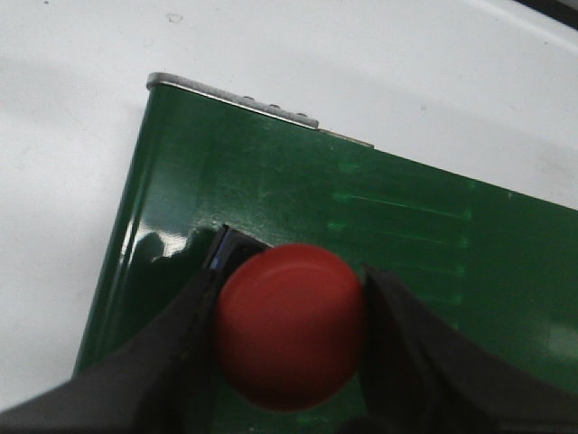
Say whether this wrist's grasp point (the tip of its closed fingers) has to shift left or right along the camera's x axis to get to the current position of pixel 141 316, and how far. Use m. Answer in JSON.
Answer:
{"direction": "left", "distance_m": 0.062}

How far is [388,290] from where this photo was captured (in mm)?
97

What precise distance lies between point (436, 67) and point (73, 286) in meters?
0.285

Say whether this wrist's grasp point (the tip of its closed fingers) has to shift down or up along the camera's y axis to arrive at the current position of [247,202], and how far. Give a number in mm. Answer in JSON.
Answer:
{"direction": "up", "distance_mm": 31}

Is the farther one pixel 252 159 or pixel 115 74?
pixel 115 74

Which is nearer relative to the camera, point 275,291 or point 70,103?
point 275,291

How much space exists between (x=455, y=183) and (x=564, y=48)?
227 millimetres

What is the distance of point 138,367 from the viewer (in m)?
0.068

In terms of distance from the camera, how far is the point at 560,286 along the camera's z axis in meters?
0.260

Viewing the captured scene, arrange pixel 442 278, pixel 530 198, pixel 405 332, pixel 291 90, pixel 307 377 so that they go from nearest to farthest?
1. pixel 405 332
2. pixel 307 377
3. pixel 442 278
4. pixel 530 198
5. pixel 291 90

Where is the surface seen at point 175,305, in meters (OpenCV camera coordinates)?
(-0.023, 0.022, 0.091)

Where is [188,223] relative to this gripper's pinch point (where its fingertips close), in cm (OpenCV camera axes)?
(-4.5, -2.2, 8.3)

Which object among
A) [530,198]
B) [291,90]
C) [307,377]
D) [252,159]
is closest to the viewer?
[307,377]

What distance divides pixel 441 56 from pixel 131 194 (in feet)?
0.838

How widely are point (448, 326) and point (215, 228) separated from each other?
0.443 feet

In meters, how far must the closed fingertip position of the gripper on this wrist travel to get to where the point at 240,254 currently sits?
0.049

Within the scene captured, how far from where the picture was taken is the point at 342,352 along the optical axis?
0.344 ft

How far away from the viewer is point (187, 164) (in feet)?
0.662

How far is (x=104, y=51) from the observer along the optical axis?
262mm

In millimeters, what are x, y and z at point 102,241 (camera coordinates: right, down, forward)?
(-104, 24, 250)

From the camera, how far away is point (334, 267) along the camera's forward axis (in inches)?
4.34

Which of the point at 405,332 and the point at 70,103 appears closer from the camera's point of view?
the point at 405,332

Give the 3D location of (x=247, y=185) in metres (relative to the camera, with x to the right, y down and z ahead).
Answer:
(-0.020, -0.006, 0.209)

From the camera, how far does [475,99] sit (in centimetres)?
34.3

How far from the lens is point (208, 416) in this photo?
93mm

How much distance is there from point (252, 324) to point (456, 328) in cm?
16.9

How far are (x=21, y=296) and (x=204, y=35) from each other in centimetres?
18.2
